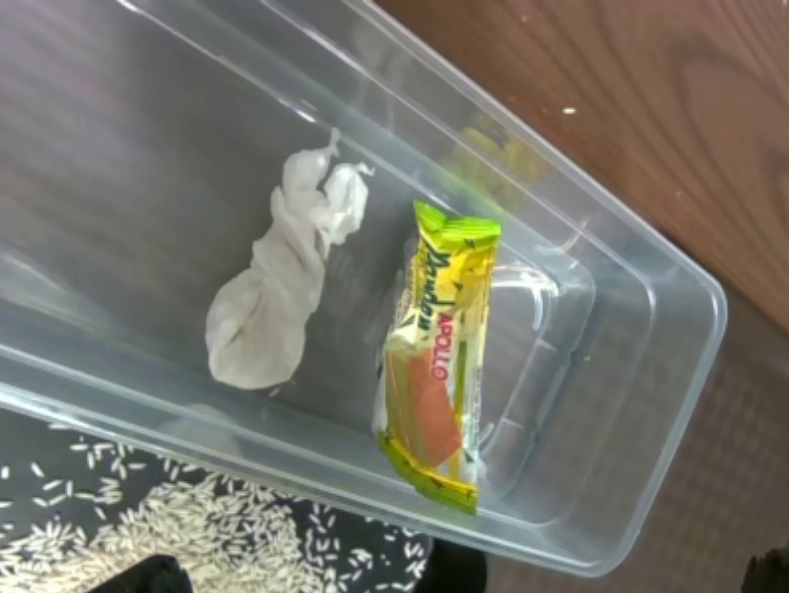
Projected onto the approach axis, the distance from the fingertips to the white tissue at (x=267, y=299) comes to 16.1cm.
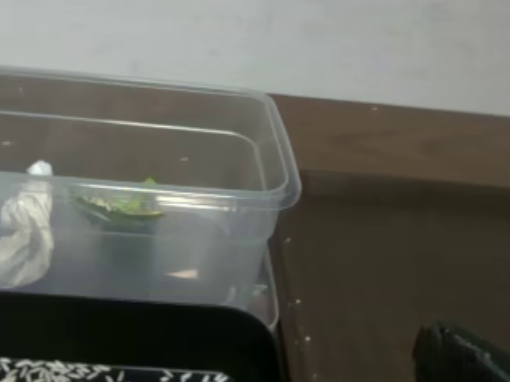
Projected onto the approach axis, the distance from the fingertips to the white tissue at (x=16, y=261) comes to 15.1cm.
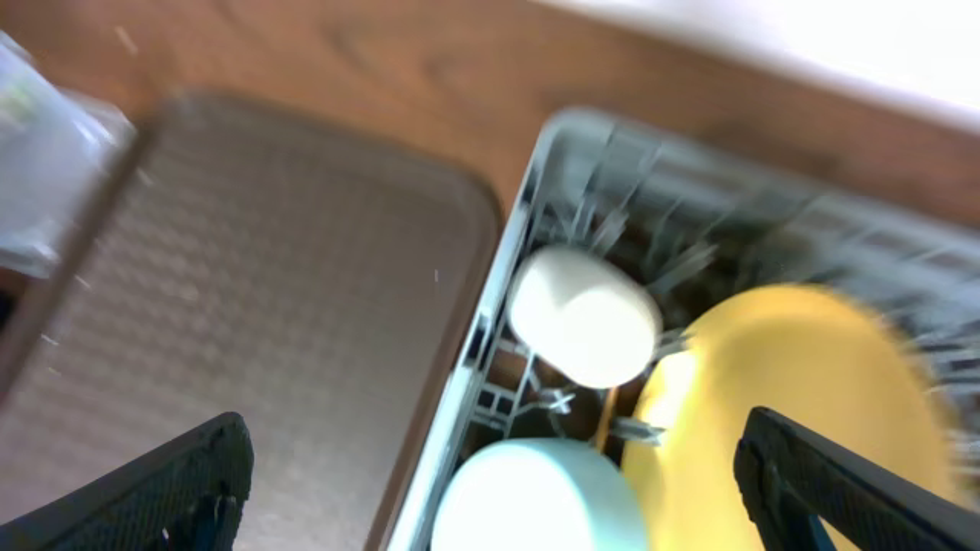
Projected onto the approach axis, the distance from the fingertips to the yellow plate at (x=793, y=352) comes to 14.7cm.
